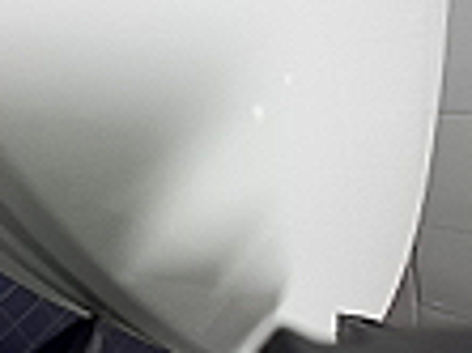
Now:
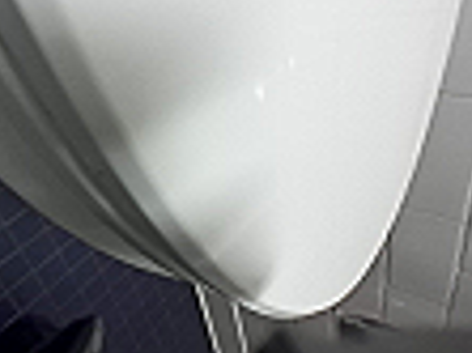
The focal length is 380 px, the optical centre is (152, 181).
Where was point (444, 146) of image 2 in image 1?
[454, 163]
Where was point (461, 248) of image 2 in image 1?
out of view
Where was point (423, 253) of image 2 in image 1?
[450, 270]
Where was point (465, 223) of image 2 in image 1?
out of view
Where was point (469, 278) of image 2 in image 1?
out of view
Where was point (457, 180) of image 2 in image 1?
out of view
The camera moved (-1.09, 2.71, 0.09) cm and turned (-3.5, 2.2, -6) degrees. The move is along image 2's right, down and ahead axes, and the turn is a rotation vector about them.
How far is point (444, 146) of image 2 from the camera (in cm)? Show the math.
Same point in image 1: (454, 163)
Lens distortion: small
Without the rotation = (454, 163) rotated by (3.5, -2.2, 6) degrees = (433, 171)
Disparity in y = 171 - 146 = 25 px
Pixels from centre = 171 - 181 = -10 px
Depth = (focal length * move down - pixels from centre * move ahead) / disparity = (380 * 2.71 - (-10) * 0.09) / 25 = (1029.8 - (-0.9)) / 25 = 1030.7 / 25 = 41.2 cm
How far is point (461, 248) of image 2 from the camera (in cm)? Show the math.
Same point in image 1: out of view, so can't triangulate
Estimated depth: about 46.7 cm
